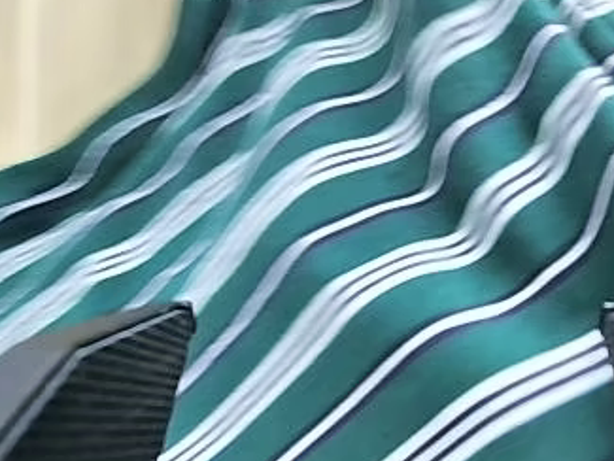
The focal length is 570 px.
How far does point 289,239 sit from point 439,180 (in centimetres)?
4.0

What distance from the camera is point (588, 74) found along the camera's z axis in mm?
112

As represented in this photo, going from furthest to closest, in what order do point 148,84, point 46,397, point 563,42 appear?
1. point 148,84
2. point 563,42
3. point 46,397

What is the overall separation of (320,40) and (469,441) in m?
0.132

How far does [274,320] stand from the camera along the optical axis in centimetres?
14.1

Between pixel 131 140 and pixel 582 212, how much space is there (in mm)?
176

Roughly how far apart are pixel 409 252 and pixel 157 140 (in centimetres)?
12.8

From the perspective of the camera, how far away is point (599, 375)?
3.67 inches

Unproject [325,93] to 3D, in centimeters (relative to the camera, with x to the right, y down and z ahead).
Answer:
(0.6, -4.0, 17.0)

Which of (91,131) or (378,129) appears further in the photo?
(91,131)

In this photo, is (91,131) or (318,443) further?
(91,131)

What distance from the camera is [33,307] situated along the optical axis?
22.2 cm

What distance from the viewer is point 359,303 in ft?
0.411

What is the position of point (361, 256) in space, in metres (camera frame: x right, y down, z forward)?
(0.013, 0.006, 0.132)

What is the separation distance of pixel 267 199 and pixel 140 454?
8.7cm

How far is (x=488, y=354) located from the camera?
0.104m

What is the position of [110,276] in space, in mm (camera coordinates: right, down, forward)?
(-65, 16, 204)

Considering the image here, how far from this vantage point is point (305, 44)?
0.618 feet

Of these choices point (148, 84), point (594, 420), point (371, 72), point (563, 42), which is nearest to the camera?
point (594, 420)

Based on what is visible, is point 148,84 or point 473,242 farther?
point 148,84

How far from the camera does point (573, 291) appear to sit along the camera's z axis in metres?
0.103

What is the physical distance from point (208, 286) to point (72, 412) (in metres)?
0.096

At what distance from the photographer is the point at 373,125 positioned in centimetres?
15.3
